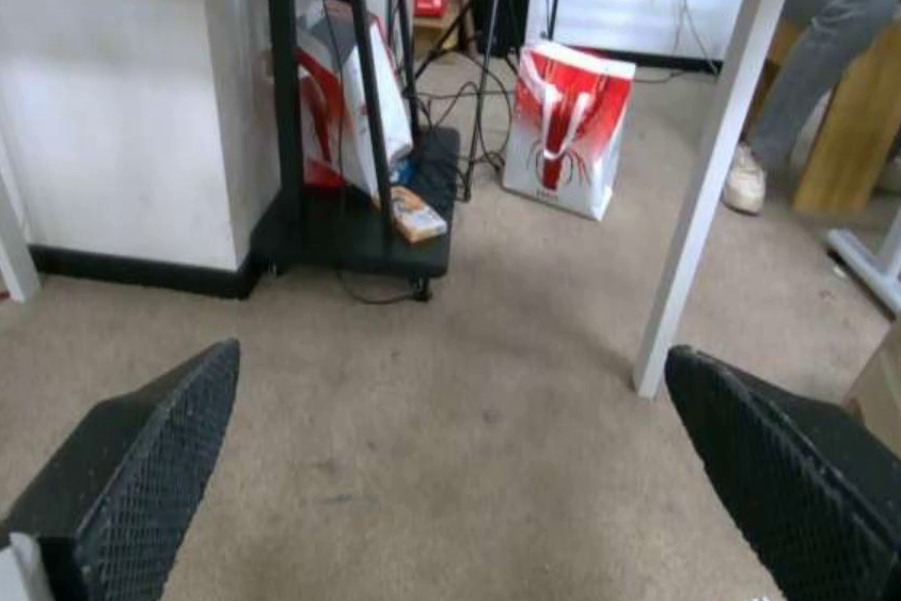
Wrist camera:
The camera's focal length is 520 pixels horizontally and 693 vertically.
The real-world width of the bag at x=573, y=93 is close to 0.28 metres.
